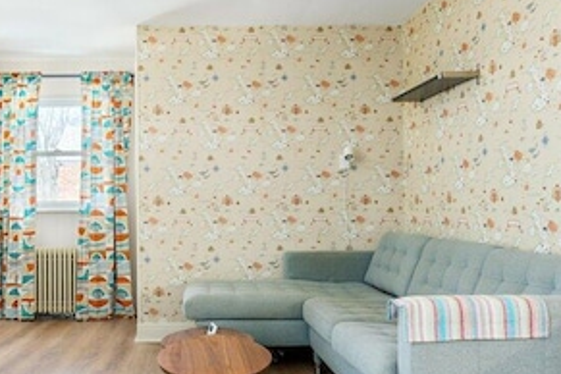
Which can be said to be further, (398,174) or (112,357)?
(398,174)

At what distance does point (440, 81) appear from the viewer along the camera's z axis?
10.9 ft

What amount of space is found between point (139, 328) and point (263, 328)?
46.4 inches

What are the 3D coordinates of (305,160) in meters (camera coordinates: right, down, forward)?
(0.16, -0.21, 4.17)

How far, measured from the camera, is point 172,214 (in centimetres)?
396

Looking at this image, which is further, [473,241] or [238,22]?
[238,22]

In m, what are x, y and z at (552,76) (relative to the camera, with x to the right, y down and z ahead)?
(1.25, -0.52, 2.63)

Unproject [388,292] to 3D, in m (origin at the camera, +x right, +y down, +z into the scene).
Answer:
(0.71, 0.75, 3.59)

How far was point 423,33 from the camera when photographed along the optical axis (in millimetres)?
3981

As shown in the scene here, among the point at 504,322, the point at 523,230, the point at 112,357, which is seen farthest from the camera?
the point at 112,357

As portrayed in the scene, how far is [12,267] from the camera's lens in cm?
434

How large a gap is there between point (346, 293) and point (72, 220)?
2793 mm

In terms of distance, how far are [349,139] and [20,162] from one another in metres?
3.12

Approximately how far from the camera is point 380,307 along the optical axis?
3127 millimetres

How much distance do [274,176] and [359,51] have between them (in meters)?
1.26

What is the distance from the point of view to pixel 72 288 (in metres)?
4.45

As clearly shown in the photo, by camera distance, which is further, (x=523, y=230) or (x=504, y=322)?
(x=523, y=230)

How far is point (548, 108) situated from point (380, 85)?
1.79 m

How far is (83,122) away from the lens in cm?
458

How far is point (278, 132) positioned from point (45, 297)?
2.74 metres

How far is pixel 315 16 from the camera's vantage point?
401 cm

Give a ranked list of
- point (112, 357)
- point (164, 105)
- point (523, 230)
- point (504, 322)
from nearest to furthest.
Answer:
point (504, 322) < point (523, 230) < point (112, 357) < point (164, 105)

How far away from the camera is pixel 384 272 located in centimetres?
373
